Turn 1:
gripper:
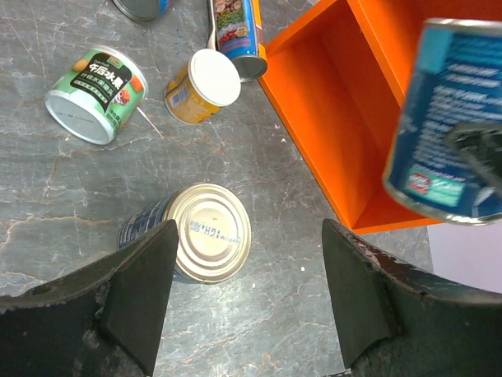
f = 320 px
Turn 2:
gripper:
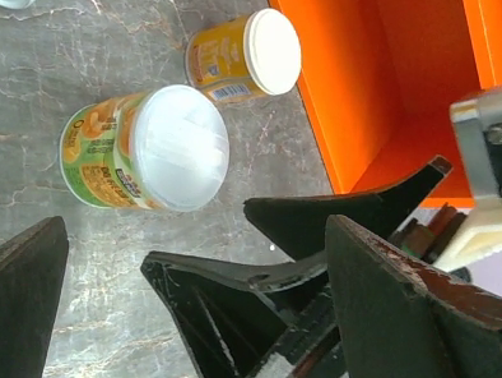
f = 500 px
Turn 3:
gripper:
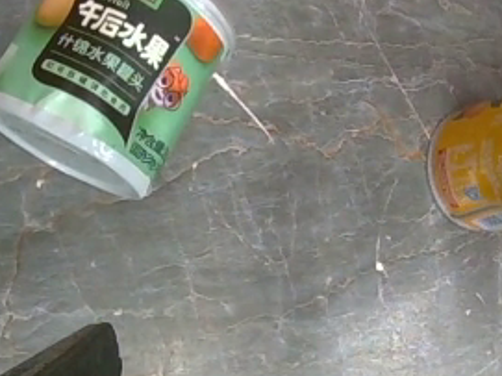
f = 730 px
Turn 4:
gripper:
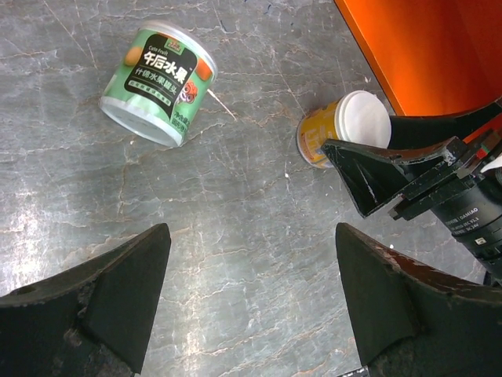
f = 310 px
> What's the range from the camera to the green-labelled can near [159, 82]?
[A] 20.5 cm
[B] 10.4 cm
A
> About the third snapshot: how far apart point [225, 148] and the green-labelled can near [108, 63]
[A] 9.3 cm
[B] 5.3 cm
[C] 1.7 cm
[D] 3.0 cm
A
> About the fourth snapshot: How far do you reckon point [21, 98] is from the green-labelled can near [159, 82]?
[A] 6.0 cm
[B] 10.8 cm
B
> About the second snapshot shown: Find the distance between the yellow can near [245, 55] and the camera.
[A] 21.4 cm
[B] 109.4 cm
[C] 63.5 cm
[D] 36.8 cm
D
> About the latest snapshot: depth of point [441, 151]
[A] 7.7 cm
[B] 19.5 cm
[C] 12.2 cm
B
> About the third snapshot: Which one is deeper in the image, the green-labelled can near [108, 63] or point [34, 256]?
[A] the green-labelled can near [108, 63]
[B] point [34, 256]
B
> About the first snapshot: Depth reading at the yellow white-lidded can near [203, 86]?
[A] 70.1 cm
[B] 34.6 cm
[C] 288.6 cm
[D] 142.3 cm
B
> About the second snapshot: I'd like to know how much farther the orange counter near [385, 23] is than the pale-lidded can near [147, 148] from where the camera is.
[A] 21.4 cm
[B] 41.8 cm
B
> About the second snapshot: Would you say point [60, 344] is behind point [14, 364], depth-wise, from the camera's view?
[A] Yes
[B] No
A
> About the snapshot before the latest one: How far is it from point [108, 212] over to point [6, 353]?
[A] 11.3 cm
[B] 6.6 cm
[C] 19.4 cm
B
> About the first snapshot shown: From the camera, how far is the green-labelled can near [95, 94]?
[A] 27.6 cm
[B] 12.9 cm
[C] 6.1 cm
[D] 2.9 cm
A
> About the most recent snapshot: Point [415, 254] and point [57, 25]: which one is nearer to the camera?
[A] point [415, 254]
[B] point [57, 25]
B
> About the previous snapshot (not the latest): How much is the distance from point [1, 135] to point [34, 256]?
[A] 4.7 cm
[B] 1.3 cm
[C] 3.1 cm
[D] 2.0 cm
A
